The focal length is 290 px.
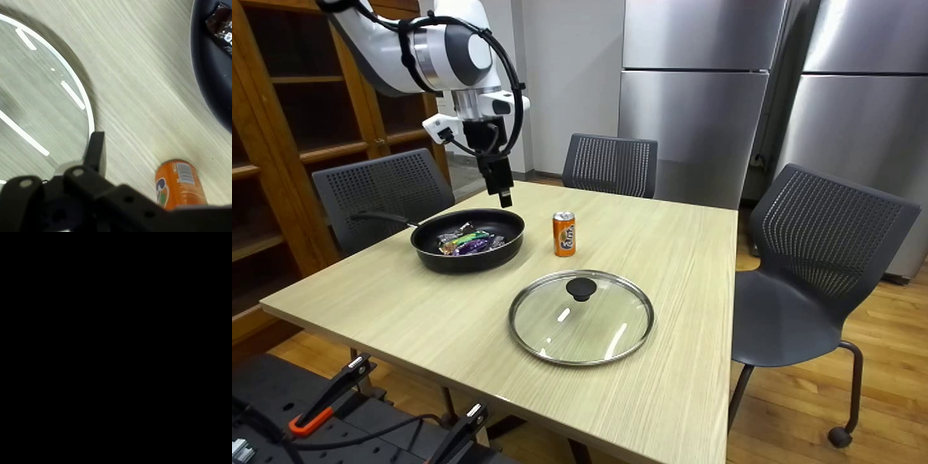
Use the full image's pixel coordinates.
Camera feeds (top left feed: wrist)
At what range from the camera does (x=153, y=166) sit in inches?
15.12

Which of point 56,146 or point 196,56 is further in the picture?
point 56,146

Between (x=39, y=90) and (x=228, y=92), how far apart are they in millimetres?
214

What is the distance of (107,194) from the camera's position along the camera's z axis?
0.309 ft

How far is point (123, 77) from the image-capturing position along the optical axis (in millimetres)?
334

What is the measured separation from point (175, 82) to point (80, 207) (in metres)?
0.25

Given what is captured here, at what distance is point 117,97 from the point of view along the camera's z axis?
345mm

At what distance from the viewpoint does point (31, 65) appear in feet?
1.09

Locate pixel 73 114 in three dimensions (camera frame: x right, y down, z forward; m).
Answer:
(-0.050, -0.002, 0.357)

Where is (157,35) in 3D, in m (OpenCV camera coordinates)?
(0.045, -0.087, 0.312)

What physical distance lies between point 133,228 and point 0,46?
295 millimetres

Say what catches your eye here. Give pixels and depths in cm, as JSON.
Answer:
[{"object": "orange metal can", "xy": [180, 187], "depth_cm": 32.7}]

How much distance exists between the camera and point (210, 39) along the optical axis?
29.7 centimetres

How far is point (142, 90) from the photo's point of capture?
340 mm

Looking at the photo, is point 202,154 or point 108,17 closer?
point 108,17

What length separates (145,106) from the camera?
1.143ft

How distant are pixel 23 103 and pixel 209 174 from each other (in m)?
0.25
